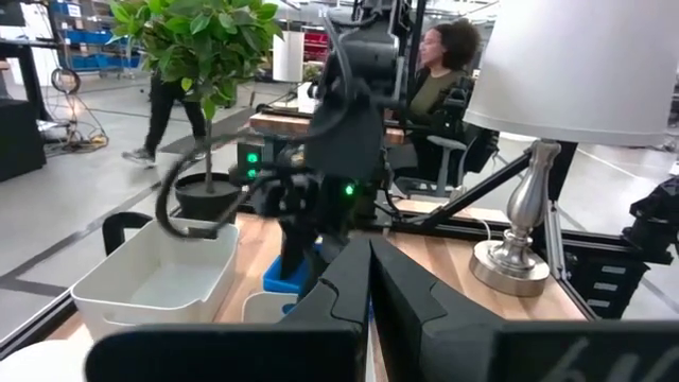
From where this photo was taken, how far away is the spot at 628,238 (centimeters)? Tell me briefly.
The spot at 628,238 is at a depth of 73.7 centimeters.
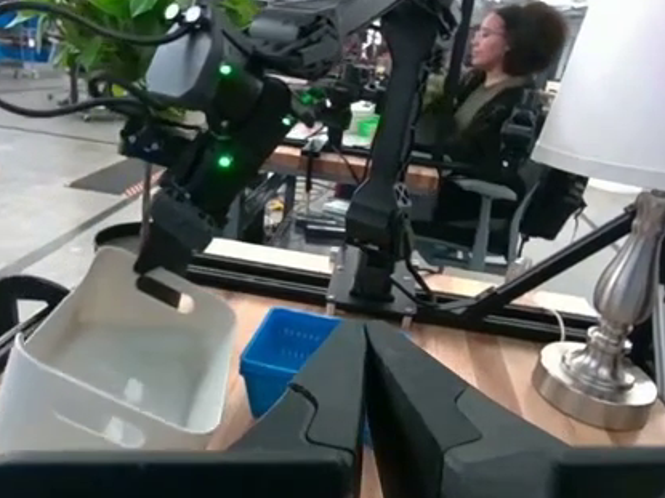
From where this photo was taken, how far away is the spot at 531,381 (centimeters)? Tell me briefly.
The spot at 531,381 is at a depth of 62.9 centimeters.
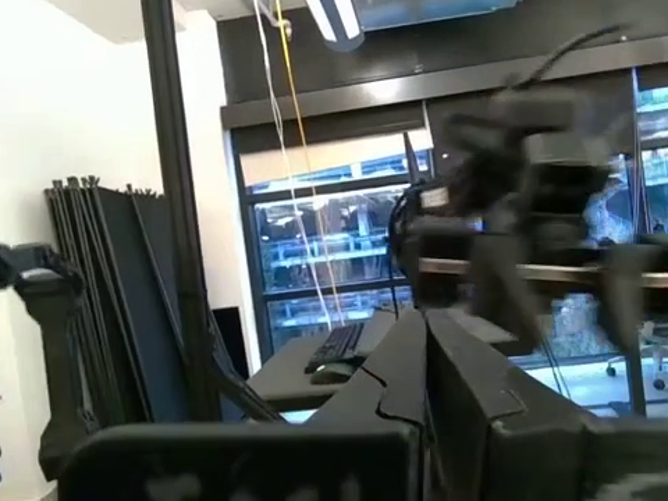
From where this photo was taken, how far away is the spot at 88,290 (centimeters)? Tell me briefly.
The spot at 88,290 is at a depth of 273.7 centimeters.
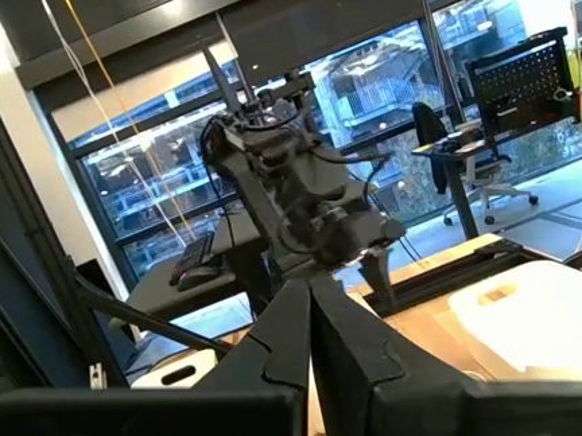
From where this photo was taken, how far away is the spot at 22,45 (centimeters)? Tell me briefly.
The spot at 22,45 is at a depth of 323.9 centimeters.
